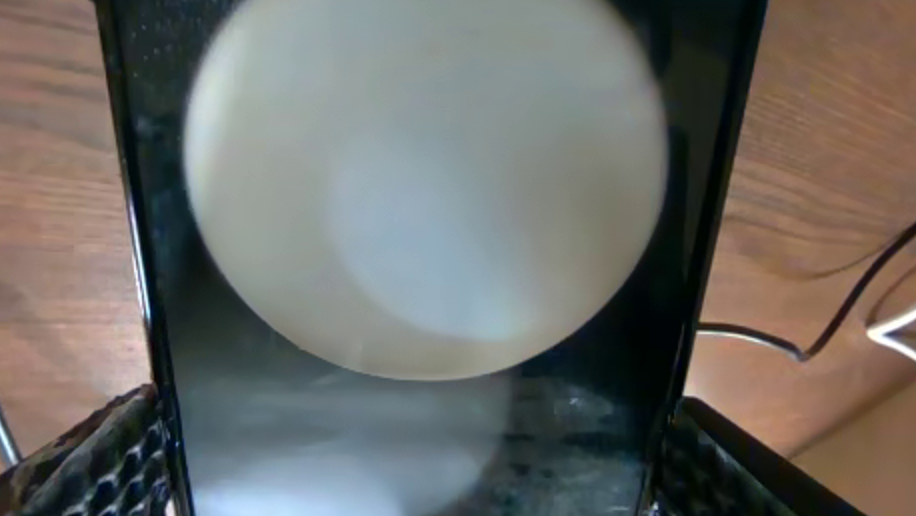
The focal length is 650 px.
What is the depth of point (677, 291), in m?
0.083
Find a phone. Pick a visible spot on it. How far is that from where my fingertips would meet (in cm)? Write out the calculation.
Where the fingertips would meet: pixel (420, 429), depth ≈ 9.5 cm
Phone: pixel (427, 157), depth ≈ 7.6 cm
Forward = object depth − fingertip depth = 7.6 − 9.5 = -1.9 cm
Right of the fingertips ≈ 0.1 cm
Down from the fingertips ≈ -3.9 cm
Straight-line distance = √(forward² + right² + down²) = √((-1.9)² + 0.1² + (-3.9)²) = 4.3 cm
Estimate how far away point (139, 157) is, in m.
0.074
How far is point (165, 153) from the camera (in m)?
0.074
